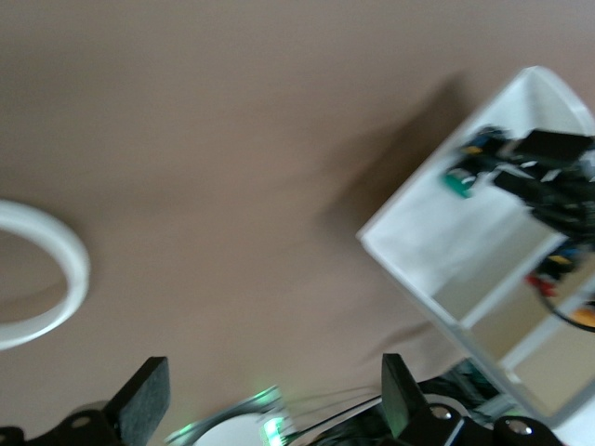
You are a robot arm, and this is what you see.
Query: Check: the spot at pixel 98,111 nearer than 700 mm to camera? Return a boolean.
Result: True
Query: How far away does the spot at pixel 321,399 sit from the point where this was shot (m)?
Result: 0.724
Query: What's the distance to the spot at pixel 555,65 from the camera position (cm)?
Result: 48.7
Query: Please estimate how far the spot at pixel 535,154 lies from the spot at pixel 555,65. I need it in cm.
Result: 23.3
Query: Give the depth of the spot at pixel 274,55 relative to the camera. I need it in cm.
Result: 34.1
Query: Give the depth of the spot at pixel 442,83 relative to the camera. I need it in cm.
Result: 43.0
